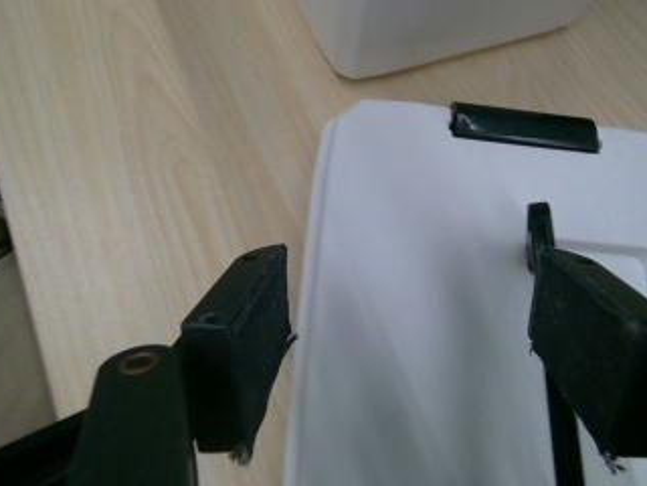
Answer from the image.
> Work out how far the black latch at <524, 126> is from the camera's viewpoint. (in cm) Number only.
19.2
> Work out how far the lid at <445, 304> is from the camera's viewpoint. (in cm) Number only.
16.2
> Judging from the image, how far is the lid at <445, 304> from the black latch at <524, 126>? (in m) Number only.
0.089
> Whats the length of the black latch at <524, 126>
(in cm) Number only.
6.7
